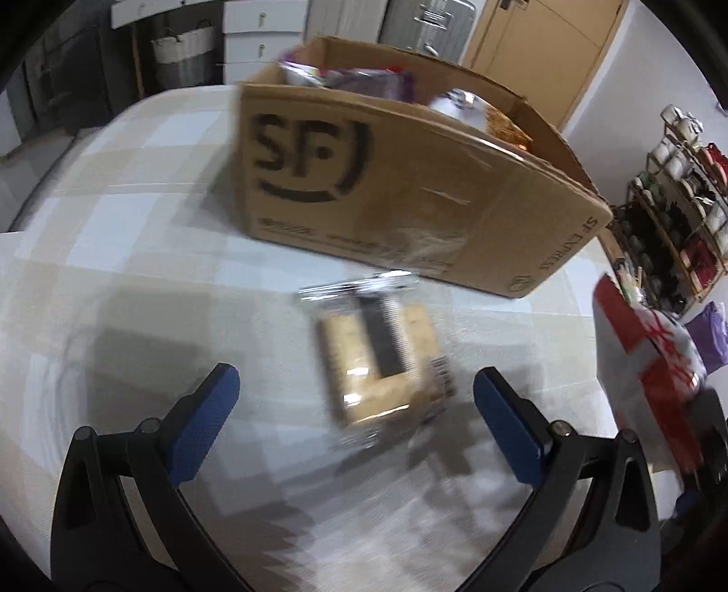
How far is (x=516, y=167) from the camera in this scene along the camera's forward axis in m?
0.119

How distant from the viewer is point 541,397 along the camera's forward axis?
204 millimetres

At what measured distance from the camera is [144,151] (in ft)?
0.780

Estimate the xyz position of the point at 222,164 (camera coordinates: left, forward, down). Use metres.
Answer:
(0.149, 0.246, -0.139)

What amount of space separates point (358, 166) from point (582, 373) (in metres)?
0.297

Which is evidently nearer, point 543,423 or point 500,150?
point 543,423

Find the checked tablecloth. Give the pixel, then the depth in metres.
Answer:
(136,227), 0.191 metres

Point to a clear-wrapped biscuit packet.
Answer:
[378, 360]

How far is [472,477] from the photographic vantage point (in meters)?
0.162

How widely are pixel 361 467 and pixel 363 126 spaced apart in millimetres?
192

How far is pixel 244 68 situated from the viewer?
3.171 ft

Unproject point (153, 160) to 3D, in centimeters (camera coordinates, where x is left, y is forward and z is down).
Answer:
(24.8, 23.3, -15.8)

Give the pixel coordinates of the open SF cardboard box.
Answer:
(409, 194)

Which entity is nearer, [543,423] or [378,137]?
[543,423]

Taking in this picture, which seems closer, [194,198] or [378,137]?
[378,137]

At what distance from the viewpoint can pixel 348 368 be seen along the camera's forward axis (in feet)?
0.507

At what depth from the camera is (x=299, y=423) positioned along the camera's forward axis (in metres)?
0.159

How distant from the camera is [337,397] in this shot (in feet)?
0.566

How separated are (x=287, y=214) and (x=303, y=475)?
16.6 cm

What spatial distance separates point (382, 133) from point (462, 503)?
0.776 feet
